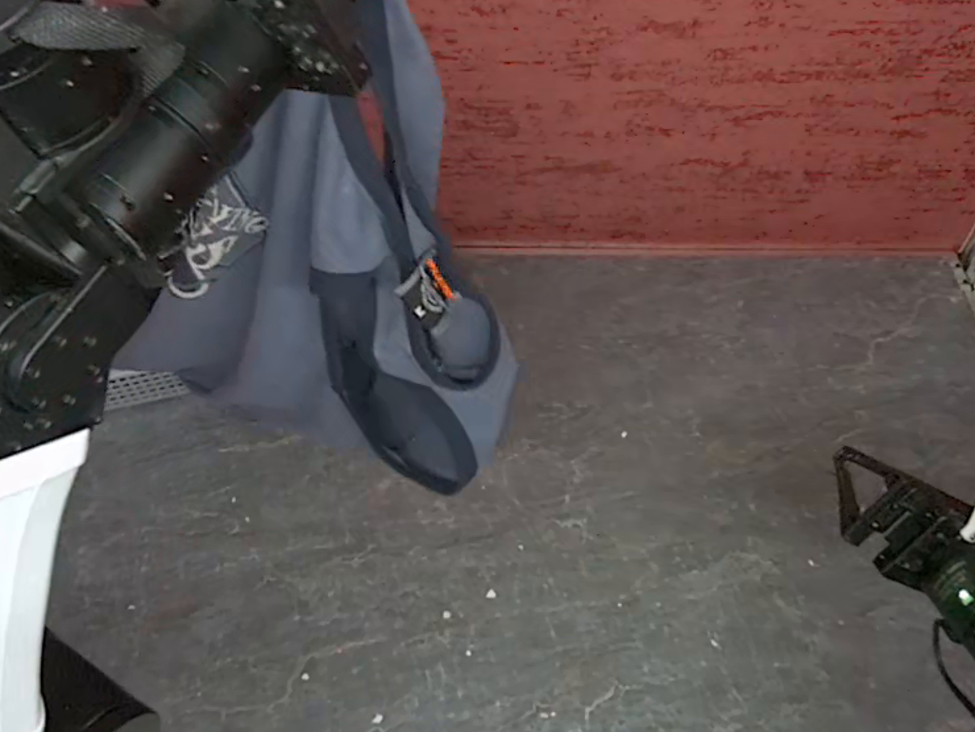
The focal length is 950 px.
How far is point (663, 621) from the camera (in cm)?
92.6
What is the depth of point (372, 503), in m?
1.009
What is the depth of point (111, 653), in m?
0.897
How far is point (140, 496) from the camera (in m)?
1.004
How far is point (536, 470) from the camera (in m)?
1.036
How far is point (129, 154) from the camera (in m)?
0.348
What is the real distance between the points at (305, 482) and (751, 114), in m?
0.656
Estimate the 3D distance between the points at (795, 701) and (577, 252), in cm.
61.1
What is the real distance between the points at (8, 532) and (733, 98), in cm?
93.1
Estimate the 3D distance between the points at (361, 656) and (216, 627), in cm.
14.5
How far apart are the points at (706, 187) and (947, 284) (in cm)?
34.0
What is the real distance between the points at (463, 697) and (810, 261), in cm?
72.1
